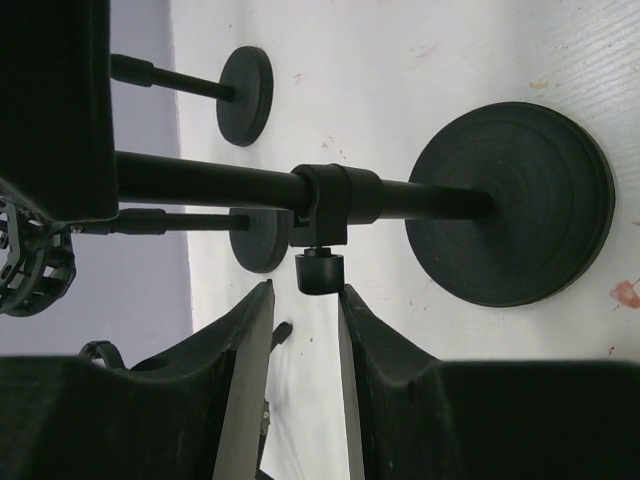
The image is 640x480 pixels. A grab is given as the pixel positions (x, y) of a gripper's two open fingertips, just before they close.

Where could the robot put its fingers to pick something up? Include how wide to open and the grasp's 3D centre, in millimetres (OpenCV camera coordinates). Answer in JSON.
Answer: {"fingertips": [[216, 242], [232, 111]], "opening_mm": 39, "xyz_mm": [-29, -19, 116]}

